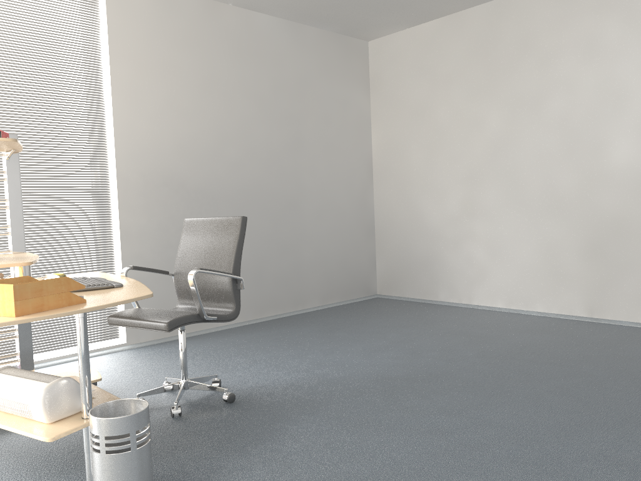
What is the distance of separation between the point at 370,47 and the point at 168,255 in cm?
347

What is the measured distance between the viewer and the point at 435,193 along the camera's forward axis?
5927 millimetres

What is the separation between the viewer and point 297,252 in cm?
574

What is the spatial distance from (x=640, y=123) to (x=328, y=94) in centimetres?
300

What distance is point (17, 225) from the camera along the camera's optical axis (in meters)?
3.16

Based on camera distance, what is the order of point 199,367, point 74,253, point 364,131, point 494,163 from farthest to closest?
point 364,131 > point 494,163 > point 74,253 > point 199,367

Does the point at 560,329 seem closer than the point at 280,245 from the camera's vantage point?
Yes

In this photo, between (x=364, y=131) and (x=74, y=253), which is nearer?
(x=74, y=253)

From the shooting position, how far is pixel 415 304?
5.99 metres

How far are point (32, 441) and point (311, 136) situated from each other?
400 centimetres

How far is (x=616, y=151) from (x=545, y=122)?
0.68 meters

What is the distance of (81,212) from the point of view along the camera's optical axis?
431 centimetres

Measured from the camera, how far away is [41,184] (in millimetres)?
4105

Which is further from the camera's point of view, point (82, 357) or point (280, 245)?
point (280, 245)

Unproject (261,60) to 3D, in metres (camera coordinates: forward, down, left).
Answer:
(5.40, -1.75, 0.58)

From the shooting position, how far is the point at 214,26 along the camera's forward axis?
5.03m

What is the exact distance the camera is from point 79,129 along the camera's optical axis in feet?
14.1

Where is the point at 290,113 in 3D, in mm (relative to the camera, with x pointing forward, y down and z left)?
(5661, -1299, 303)

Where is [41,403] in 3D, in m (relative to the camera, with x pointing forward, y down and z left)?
(2.12, 0.62, 1.07)

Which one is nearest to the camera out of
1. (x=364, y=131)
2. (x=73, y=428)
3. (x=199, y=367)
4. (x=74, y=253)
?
(x=73, y=428)

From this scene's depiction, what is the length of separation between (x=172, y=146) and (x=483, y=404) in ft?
10.7

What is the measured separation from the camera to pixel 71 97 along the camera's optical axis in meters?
4.25

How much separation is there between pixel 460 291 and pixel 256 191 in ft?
7.68
